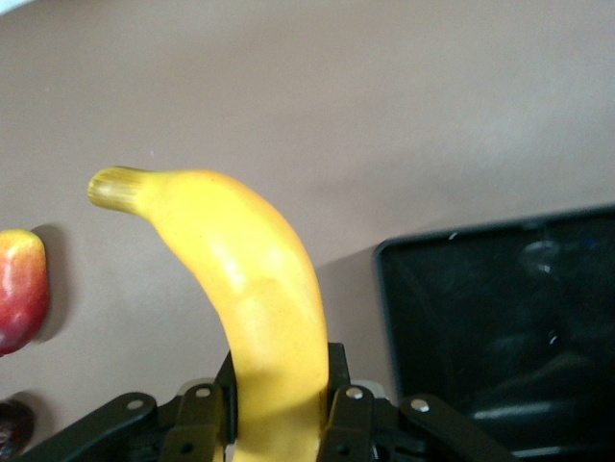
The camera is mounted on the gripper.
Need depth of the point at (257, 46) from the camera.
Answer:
35.3 centimeters
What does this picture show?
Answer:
A black robot gripper holds a yellow banana above a plain light surface, with a black tray-like object to the right and a red and yellow fruit and a dark round object at the left edge.
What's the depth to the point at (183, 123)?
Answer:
36.2 centimeters
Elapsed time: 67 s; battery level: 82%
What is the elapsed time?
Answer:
67 seconds
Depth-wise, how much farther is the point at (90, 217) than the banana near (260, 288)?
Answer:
24.6 centimeters
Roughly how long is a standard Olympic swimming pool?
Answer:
A standard Olympic swimming pool is 50 metres long.
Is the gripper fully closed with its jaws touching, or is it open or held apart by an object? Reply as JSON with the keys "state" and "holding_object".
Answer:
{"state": "closed around an object, jaws held apart", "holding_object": true}
